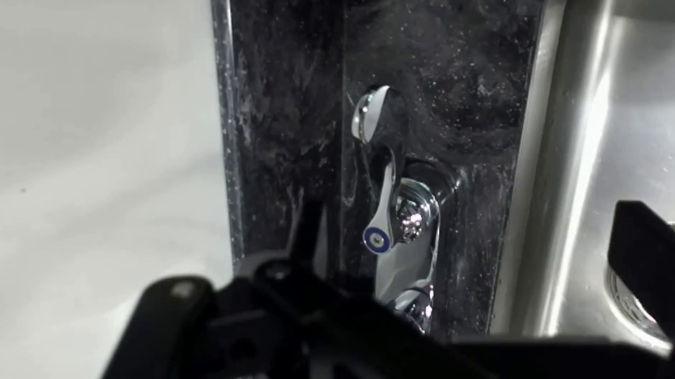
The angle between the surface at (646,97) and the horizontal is 14 deg.
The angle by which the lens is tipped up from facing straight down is 41 deg.
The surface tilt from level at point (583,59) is 40 deg.
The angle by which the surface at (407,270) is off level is 1 deg.
